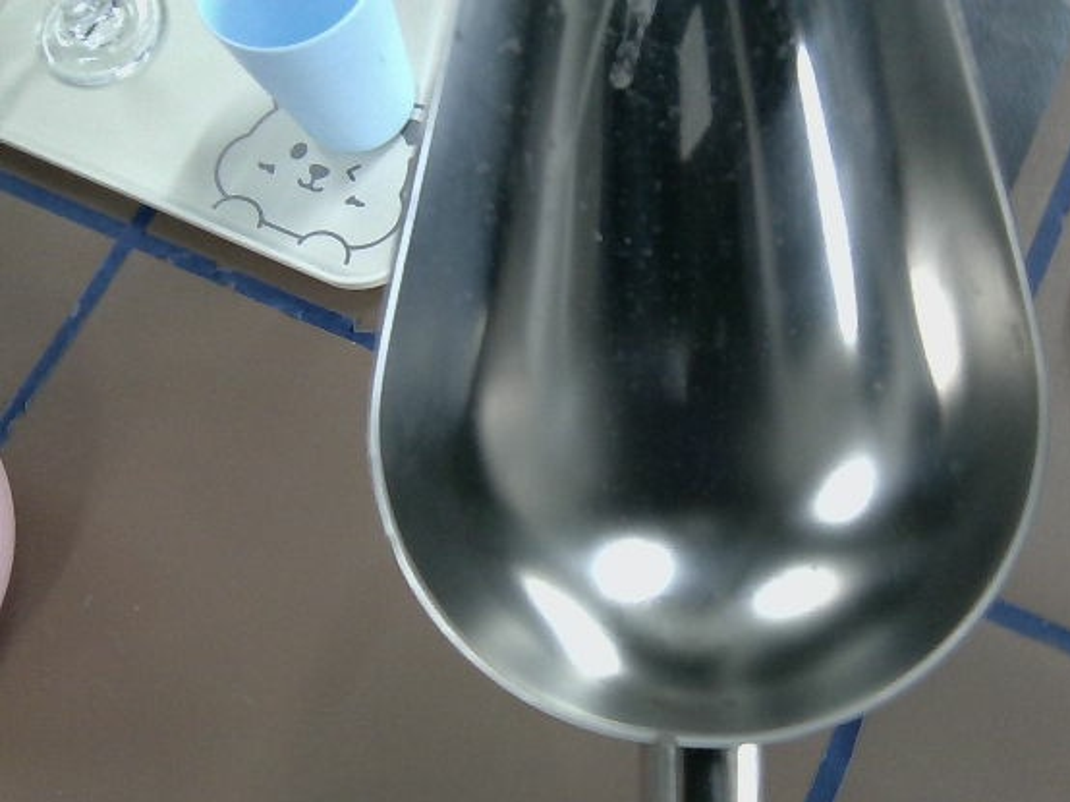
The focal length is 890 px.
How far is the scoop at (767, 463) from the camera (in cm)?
15.8
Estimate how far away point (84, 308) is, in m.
0.420
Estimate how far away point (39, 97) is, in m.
0.454
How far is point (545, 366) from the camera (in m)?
0.174
